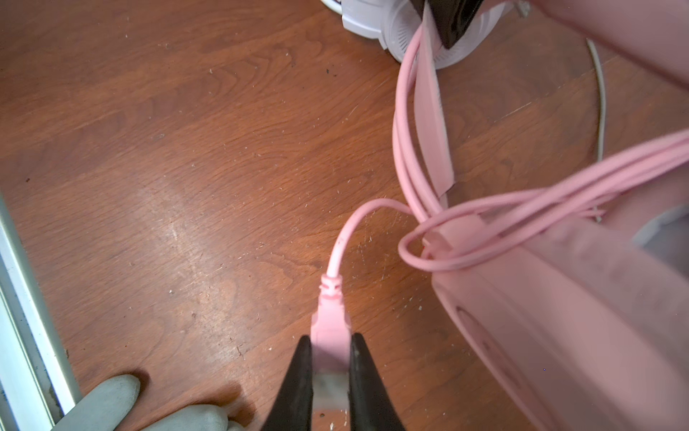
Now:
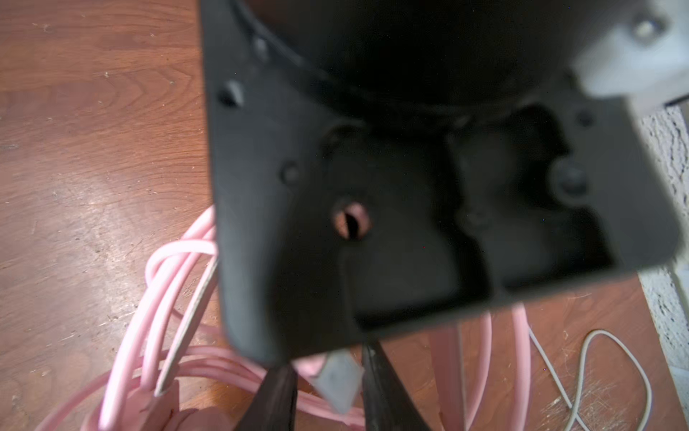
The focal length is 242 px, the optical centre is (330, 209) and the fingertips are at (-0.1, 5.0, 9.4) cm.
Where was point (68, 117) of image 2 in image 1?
[191, 108]
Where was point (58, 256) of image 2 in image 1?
[202, 210]
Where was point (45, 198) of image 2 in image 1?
[187, 169]
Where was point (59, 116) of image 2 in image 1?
[185, 108]
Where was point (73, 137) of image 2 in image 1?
[197, 122]
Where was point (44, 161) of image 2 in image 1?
[182, 142]
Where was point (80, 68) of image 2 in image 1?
[193, 70]
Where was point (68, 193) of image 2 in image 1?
[201, 164]
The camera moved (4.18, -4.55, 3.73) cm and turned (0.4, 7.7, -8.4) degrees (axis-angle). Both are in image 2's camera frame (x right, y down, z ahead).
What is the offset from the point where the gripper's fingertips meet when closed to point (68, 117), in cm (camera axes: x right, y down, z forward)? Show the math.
Same point in image 1: (191, 108)
Lens distortion: small
Corrected for the turn = (191, 108) rotated by (-0.4, -7.7, 8.4) degrees = (163, 78)
Shift in x = 163 - 68 = 95 px
Pixels from centre = 163 - 330 = -167 px
Depth = (focal length × move right - pixels from centre × move ahead) / shift = (242 × 4.18 - (-167) × 3.73) / 95 = (1011.56 - (-622.91)) / 95 = 1634.47 / 95 = 17.2 cm
Right of the camera ≈ -18.7 cm
Down from the camera ≈ -6.2 cm
Offset = (right, down, depth) - fingertips = (-18.7, -6.2, 17.2) - (-0.1, 5.0, 9.4) = (-18.6, -11.2, 7.8) cm
Between the fingers? no
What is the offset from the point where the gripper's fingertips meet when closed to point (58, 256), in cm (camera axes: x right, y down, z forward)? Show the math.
Same point in image 1: (202, 210)
Lens distortion: small
Corrected for the turn = (202, 210) rotated by (-0.4, -7.7, 8.4) degrees = (158, 189)
Shift in x = 158 - 58 = 100 px
Pixels from centre = 158 - 330 = -172 px
Depth = (focal length × move right - pixels from centre × move ahead) / shift = (242 × 4.18 - (-172) × 3.73) / 100 = (1011.56 - (-641.56)) / 100 = 1653.12 / 100 = 16.5 cm
Right of the camera ≈ -18.6 cm
Down from the camera ≈ 3.0 cm
Offset = (right, down, depth) - fingertips = (-18.6, 3.0, 16.5) - (-0.1, 5.0, 9.4) = (-18.5, -2.0, 7.1) cm
Between the fingers? no
